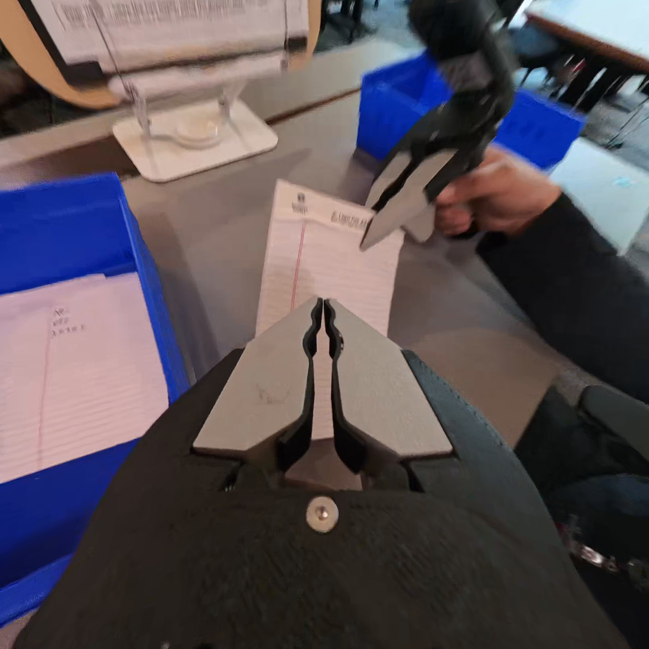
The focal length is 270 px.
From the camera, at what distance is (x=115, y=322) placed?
0.286 m

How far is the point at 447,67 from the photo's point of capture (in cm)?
21.7

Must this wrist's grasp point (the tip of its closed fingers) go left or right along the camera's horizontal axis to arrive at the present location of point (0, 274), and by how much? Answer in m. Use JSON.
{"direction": "left", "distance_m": 0.321}

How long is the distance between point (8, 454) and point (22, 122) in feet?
7.403

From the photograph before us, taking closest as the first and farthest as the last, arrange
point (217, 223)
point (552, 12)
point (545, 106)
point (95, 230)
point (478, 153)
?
point (478, 153)
point (95, 230)
point (217, 223)
point (545, 106)
point (552, 12)

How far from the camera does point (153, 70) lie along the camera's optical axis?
0.956 ft

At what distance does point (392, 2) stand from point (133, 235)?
5.060 meters

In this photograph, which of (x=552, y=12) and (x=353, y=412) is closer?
(x=353, y=412)

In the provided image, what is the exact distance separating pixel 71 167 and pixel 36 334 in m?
0.273

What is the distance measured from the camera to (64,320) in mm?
281

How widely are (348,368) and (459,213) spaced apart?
251 mm

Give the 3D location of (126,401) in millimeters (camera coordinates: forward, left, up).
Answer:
(252, 183, -71)

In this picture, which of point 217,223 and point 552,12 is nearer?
point 217,223

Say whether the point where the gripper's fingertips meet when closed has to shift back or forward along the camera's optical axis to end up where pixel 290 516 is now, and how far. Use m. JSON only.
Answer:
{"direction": "back", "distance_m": 0.103}

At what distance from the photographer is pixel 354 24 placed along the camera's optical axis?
2603mm

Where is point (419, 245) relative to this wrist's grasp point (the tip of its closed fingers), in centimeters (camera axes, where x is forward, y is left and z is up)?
(24.0, -13.7, 9.9)

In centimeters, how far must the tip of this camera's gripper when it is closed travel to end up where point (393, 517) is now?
11.5

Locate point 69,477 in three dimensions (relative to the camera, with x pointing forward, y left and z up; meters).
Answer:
(0.222, 0.208, -0.124)

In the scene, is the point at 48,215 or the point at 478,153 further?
the point at 48,215

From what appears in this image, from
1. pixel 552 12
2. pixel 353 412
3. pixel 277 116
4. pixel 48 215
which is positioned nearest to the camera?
pixel 353 412

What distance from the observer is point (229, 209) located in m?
0.385

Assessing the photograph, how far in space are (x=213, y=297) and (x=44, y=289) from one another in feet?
0.575

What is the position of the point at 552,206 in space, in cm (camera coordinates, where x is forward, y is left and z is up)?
(27.1, -22.7, 11.8)

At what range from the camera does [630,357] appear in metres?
0.295

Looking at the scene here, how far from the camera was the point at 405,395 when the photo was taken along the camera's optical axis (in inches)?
3.09

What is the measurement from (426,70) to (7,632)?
2.768ft

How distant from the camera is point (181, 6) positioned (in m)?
0.277
